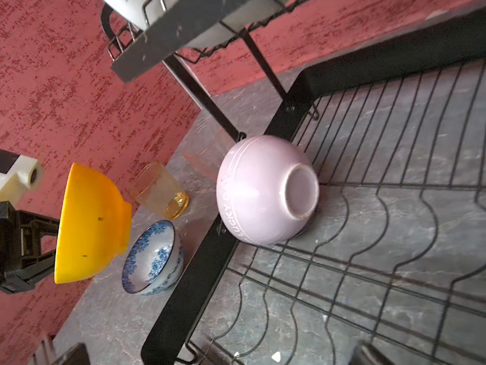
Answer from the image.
**Is the yellow bowl at pixel (x=95, y=221) closest to the left or right edge of the photo? Answer in JSON.**
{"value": "left"}

**Suppose the photo fades out column by column, beginning on the left. Is the blue-and-white bowl at pixel (x=153, y=252) gone before the middle of the picture? Answer in JSON.**
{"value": "yes"}

